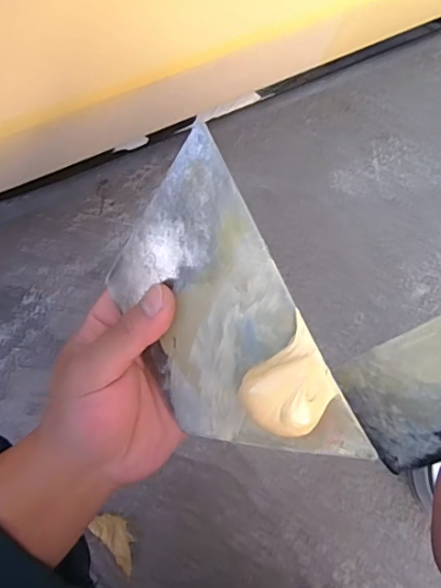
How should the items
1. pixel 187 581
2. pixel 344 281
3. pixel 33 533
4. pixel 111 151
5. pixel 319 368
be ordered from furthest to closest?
pixel 344 281 → pixel 187 581 → pixel 111 151 → pixel 33 533 → pixel 319 368

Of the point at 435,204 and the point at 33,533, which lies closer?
the point at 33,533

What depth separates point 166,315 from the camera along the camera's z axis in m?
0.28

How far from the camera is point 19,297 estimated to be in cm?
81.9

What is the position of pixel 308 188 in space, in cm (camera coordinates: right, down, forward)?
(14.8, -17.7, 83.7)

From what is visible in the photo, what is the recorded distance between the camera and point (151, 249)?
0.929ft

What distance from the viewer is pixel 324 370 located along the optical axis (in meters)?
0.25

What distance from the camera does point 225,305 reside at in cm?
26.5

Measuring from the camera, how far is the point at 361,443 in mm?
252

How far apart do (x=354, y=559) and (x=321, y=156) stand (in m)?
0.60

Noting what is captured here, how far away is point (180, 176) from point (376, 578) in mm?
630

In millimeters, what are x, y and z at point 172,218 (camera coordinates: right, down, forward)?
(-25, -40, 269)

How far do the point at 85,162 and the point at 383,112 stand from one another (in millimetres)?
595

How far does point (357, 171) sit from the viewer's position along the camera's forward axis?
833 millimetres

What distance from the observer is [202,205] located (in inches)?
10.05

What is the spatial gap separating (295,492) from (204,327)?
505mm

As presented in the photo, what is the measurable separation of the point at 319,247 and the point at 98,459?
1.880 ft

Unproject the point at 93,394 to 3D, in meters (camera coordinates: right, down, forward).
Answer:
(-0.066, 0.052, 0.275)

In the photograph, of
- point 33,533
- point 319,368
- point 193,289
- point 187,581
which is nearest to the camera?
point 319,368

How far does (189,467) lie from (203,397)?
0.47m

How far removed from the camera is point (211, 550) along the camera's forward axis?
70.0cm

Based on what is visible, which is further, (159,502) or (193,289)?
(159,502)

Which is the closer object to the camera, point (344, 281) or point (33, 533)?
point (33, 533)
